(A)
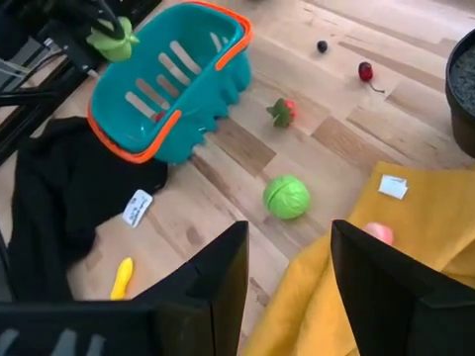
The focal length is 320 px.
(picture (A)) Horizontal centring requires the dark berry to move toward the left.
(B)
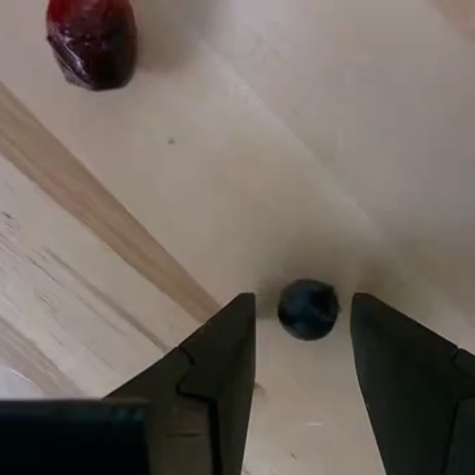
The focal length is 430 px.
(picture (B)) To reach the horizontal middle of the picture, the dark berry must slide left.
